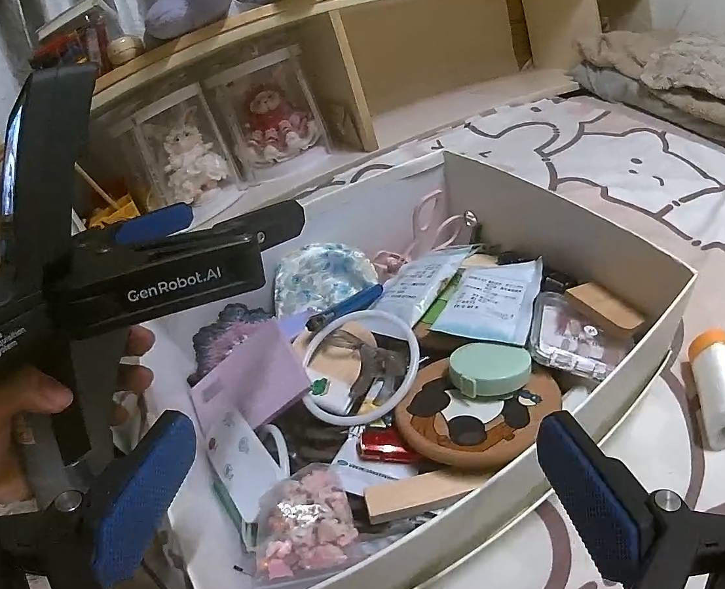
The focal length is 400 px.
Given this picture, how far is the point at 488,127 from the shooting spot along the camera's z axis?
651 mm

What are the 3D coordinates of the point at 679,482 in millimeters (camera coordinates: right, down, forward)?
(209, 124, 183)

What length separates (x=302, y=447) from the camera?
0.23 m

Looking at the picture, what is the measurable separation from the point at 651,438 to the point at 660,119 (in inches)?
26.43

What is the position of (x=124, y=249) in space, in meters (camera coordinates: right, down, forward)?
(-0.093, -0.018, 0.137)

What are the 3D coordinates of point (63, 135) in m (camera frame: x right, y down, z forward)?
(-0.102, -0.054, 0.102)

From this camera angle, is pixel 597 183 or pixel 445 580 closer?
pixel 445 580

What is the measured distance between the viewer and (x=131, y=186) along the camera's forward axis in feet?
2.02

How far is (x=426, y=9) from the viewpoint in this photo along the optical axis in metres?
0.77

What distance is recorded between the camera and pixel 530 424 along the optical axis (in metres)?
0.19

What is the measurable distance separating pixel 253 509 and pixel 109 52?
1.792ft

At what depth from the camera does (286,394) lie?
0.24m

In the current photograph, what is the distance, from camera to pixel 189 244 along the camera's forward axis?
134 mm

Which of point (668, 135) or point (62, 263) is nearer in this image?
point (62, 263)

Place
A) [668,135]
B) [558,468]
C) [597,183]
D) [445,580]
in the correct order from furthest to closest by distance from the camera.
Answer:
[668,135]
[597,183]
[445,580]
[558,468]

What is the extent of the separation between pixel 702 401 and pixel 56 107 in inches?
15.36

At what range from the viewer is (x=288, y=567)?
0.15m

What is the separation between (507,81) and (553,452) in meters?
1.00

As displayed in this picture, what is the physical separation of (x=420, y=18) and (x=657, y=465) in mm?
952

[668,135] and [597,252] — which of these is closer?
[597,252]

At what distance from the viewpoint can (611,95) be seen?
674 mm

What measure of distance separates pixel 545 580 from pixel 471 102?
0.82 metres

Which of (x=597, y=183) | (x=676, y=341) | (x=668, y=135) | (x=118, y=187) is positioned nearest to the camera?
(x=676, y=341)
